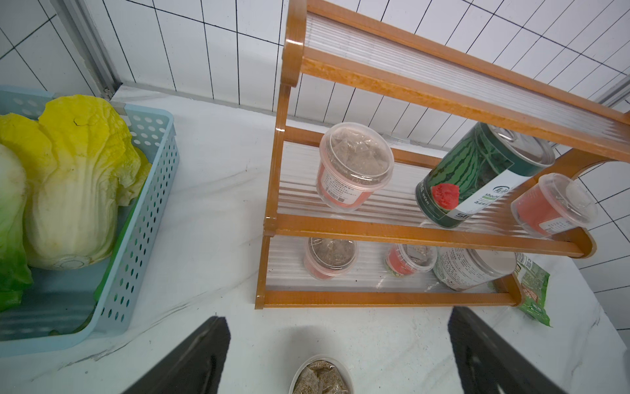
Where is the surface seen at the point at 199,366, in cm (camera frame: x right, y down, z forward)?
(-4.1, 5.3, 7.3)

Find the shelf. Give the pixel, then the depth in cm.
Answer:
(425, 225), 28.8 cm

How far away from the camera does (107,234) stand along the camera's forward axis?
273 mm

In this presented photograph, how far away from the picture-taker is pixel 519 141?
0.707ft

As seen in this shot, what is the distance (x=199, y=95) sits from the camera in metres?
0.51

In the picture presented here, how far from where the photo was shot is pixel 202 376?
7.6 centimetres

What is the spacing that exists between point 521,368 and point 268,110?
570 millimetres

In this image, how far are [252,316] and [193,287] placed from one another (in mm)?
91

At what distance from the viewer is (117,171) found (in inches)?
11.94

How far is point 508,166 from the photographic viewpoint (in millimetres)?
204

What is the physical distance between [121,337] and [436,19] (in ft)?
2.18

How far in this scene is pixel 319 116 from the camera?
56.1 centimetres

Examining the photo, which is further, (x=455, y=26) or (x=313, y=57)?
(x=455, y=26)

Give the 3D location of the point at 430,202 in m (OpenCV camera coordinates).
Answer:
(0.137, 0.007, 0.276)

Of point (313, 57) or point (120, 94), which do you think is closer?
point (313, 57)

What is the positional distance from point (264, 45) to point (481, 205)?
454 millimetres

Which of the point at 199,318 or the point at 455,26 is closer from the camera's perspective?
the point at 199,318

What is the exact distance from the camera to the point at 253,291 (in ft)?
1.07
